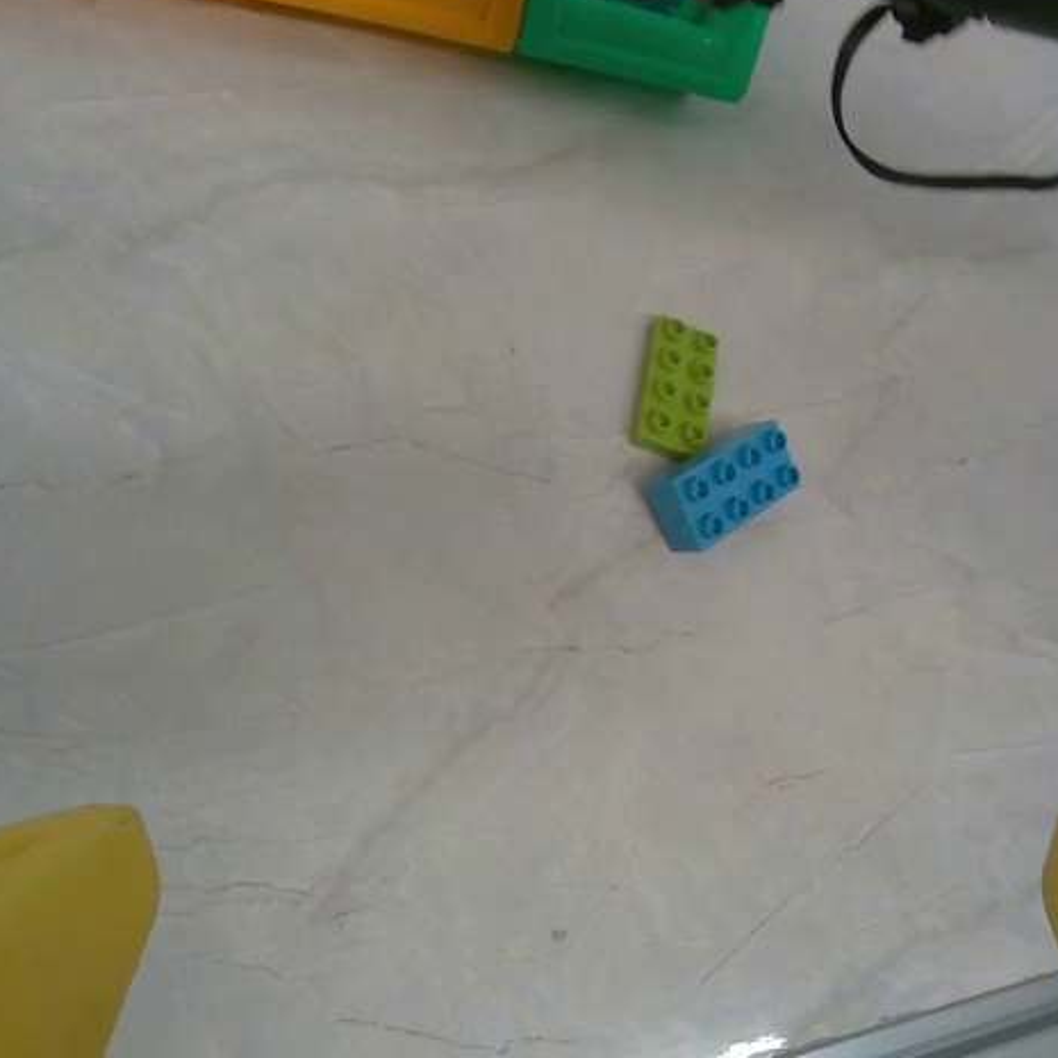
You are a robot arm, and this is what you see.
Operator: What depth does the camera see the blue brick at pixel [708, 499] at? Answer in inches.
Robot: About 14.0 in.
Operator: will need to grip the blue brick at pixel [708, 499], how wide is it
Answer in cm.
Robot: About 3.3 cm.
